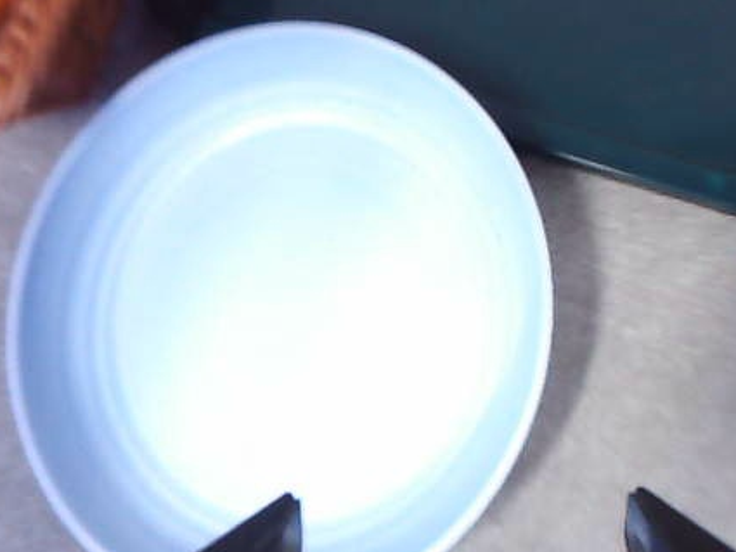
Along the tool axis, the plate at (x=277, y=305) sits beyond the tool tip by 0.167 meters.
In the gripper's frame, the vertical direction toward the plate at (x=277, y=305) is down.
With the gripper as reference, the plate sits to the left.
